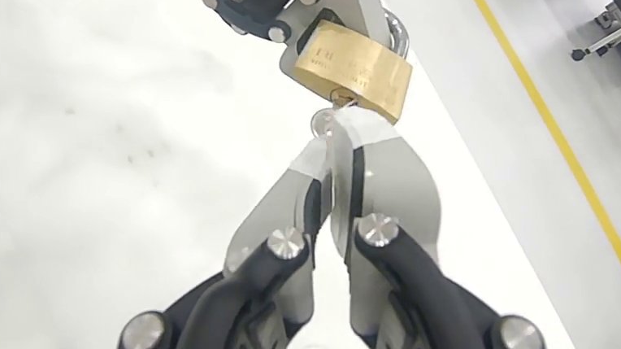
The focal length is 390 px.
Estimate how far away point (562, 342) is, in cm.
43.6
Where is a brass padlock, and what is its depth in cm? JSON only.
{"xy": [353, 71], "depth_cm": 17.5}
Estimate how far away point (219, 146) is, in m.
0.363
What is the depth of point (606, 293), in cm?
152.8
